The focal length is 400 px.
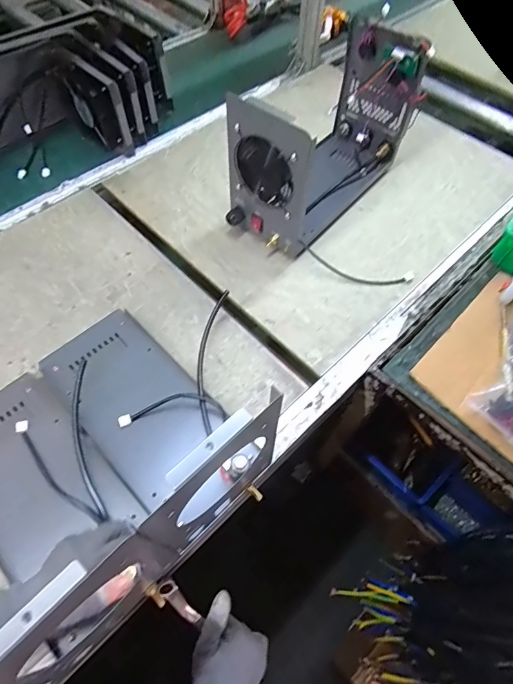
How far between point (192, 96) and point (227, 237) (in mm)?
495

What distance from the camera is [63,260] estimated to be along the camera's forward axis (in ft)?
2.390

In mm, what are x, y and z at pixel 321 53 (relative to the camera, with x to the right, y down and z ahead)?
(177, -790, 1100)

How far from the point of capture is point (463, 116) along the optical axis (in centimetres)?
104.5

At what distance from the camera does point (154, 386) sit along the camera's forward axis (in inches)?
22.77

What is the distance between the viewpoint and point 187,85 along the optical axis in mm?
1023

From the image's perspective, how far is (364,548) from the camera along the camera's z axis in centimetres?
116.0

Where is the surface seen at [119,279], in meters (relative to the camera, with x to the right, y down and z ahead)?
(-0.241, -0.110, 0.708)

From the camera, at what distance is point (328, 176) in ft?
2.833

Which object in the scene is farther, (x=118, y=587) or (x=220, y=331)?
(x=220, y=331)

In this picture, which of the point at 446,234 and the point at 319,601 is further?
the point at 319,601

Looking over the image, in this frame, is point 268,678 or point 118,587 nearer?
point 118,587

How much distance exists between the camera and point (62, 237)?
76.2cm

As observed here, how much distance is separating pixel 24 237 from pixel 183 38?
81.5 cm

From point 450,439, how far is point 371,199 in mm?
495

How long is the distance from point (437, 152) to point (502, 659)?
920mm

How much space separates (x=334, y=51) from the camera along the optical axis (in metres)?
1.120

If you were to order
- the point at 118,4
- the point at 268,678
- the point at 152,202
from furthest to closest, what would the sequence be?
the point at 118,4, the point at 268,678, the point at 152,202

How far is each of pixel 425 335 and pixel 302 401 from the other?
0.229 meters

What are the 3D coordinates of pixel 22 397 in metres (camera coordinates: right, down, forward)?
(-0.338, 0.081, 0.583)

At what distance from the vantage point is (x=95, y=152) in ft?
2.883

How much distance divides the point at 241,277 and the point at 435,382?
0.361 m

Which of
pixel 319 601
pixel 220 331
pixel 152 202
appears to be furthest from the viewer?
pixel 319 601
